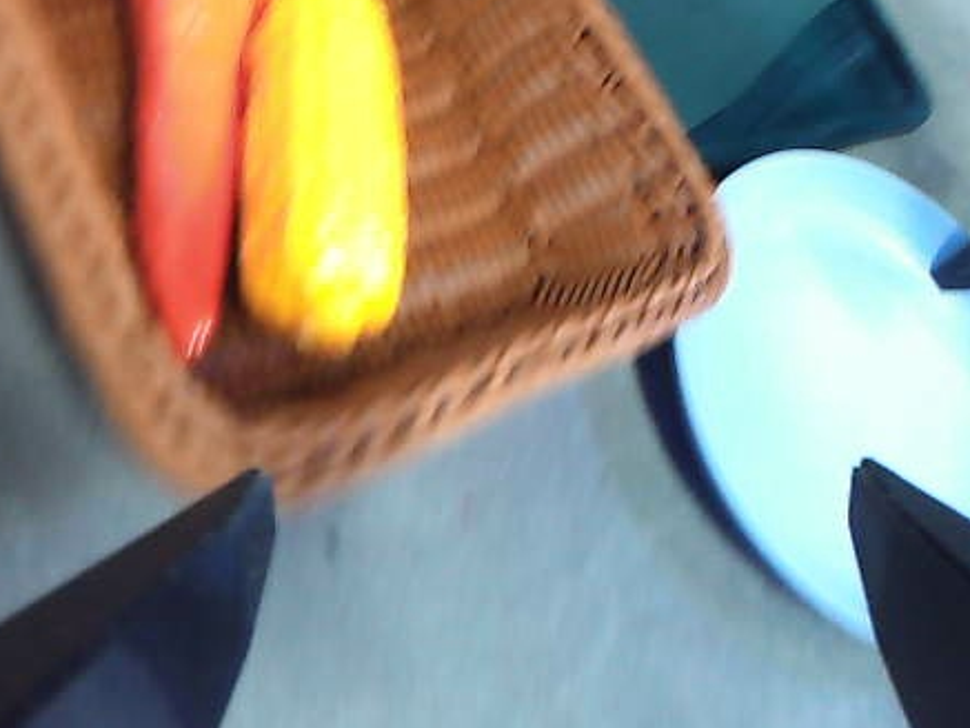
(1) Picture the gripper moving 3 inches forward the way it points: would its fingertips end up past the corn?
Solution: Nope
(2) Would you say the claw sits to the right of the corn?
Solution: Yep
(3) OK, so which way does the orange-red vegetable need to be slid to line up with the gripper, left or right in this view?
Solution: Right
